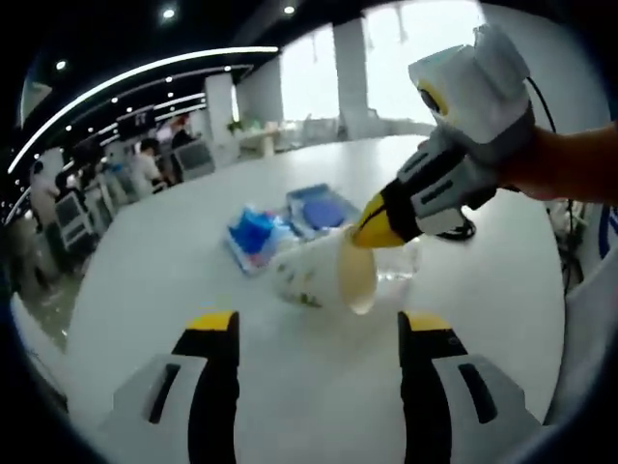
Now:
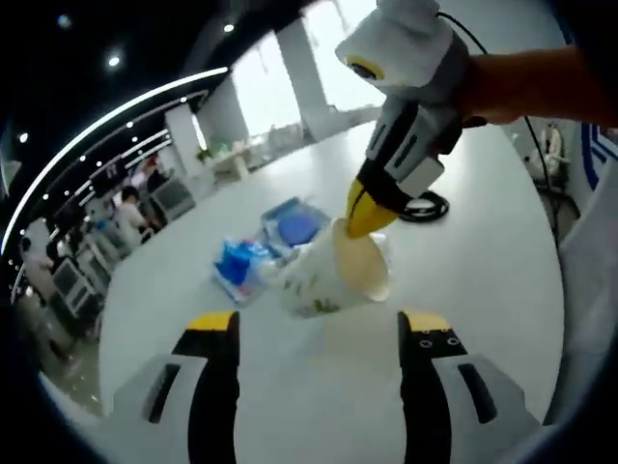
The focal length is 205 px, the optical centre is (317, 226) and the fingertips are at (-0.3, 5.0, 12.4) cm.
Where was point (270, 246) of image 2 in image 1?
[292, 223]
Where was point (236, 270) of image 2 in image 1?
[252, 238]
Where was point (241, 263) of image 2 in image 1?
[261, 232]
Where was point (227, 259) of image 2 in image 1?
[244, 226]
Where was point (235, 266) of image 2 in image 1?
[252, 234]
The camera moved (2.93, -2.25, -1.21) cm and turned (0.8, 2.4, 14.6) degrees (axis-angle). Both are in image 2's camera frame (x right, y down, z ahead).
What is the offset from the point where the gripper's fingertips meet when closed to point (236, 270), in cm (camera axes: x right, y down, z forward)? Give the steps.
In image 1: (252, 238)
Lens distortion: too large to triangulate
Depth ≈ 31.4 cm
Right of the camera ≈ -13.4 cm
Down from the camera ≈ 7.2 cm
From the fingertips = (right, down, depth) - fingertips = (-13.4, 7.2, 31.4) - (-0.3, 5.0, 12.4) = (-13.1, 2.2, 19.0) cm
Is that point where the fingertips would close? no
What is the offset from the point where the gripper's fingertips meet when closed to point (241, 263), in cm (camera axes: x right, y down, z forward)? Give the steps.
In image 1: (261, 232)
Lens distortion: too large to triangulate
Depth ≈ 30.1 cm
Right of the camera ≈ -11.8 cm
Down from the camera ≈ 5.8 cm
From the fingertips = (right, down, depth) - fingertips = (-11.8, 5.8, 30.1) - (-0.3, 5.0, 12.4) = (-11.5, 0.8, 17.7) cm
Is that point where the fingertips would close? no
